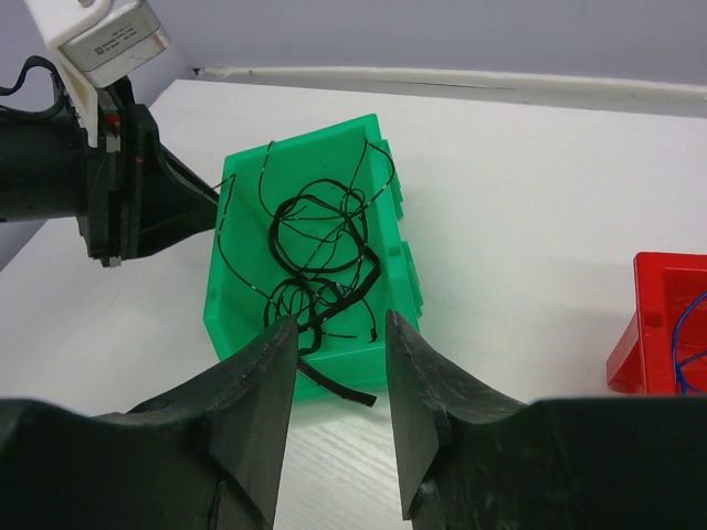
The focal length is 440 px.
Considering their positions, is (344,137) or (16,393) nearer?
(344,137)

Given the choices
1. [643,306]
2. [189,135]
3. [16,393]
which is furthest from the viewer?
[189,135]

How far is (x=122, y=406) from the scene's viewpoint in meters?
0.33

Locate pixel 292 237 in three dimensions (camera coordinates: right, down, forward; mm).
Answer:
(-53, -25, 366)

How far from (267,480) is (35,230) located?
1.823 ft

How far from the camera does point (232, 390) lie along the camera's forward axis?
0.08 m

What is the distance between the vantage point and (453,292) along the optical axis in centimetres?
30.4

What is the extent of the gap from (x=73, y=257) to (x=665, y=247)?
0.52 meters

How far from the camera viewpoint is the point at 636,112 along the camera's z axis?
358mm

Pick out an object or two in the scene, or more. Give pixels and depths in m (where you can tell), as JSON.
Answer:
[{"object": "thicker black strand", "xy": [343, 391]}, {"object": "red bin", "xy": [668, 332], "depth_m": 0.177}, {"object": "green bin", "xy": [397, 213]}]

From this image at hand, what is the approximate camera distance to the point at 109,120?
21.5cm

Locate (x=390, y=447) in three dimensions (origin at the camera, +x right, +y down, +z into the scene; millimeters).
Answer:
(21, 108, 261)

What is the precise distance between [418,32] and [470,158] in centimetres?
15.8

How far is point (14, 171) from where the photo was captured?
0.21 metres

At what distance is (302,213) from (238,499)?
301 mm

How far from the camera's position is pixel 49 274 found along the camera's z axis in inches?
17.54

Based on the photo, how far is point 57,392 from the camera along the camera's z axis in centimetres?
35.6

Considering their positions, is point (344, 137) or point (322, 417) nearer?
point (322, 417)
